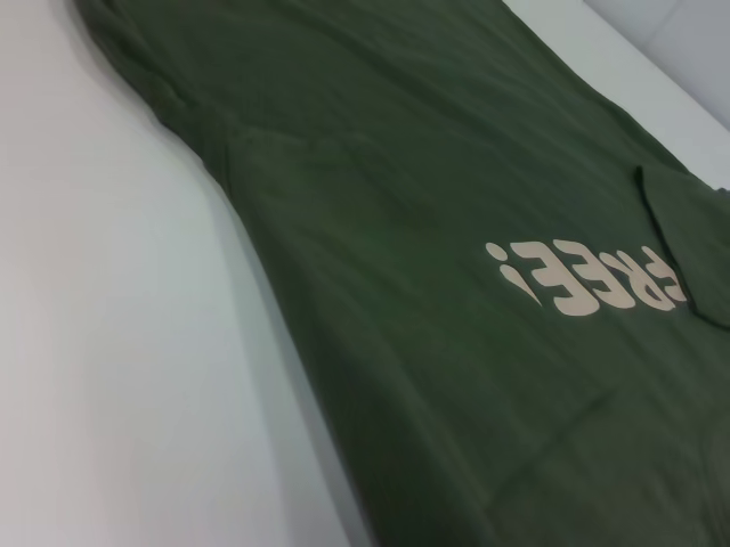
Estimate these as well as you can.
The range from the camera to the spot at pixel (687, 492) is 29.3cm.
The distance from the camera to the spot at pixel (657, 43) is 96.5cm.
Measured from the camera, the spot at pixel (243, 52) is 39.5cm away.
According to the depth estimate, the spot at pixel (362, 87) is 43.7cm from the camera.
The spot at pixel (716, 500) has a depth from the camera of 29.8cm.
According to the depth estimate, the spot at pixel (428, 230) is 34.8cm from the camera.
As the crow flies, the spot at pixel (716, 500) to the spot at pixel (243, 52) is 32.6cm.
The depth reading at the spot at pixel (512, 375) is 29.1cm.
